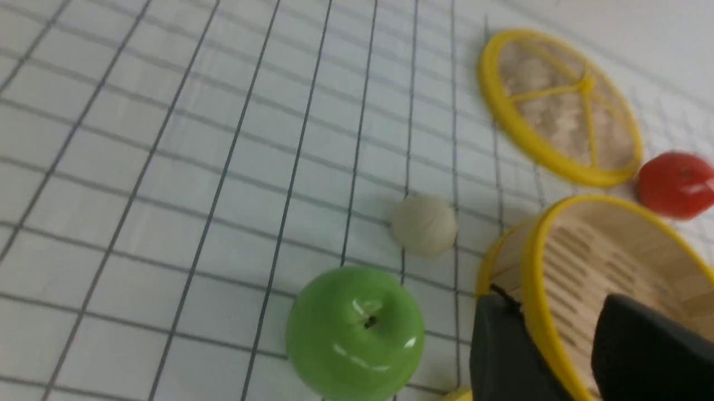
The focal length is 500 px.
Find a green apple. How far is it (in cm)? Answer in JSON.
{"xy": [355, 323], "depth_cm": 26.4}
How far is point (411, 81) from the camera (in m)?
0.493
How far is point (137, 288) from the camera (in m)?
0.292
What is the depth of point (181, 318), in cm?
29.4
